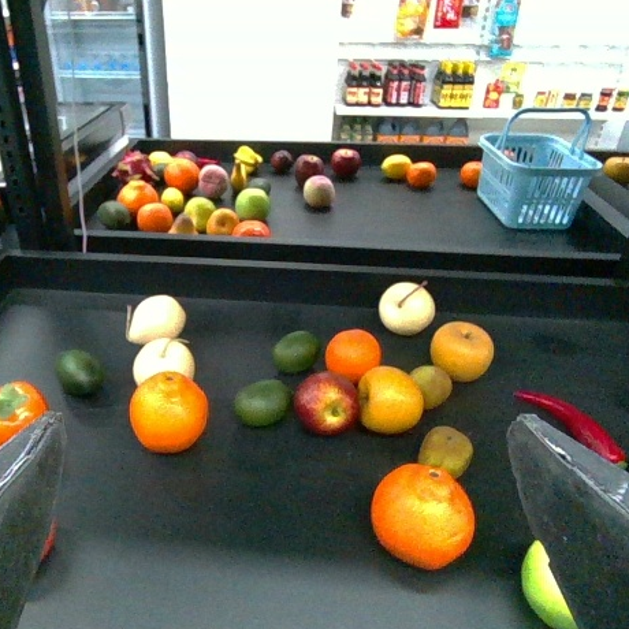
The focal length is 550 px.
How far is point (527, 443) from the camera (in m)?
0.10
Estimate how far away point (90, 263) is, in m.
1.00
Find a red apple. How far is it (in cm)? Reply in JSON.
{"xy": [324, 401], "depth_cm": 66.5}
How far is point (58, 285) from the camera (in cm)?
102.6
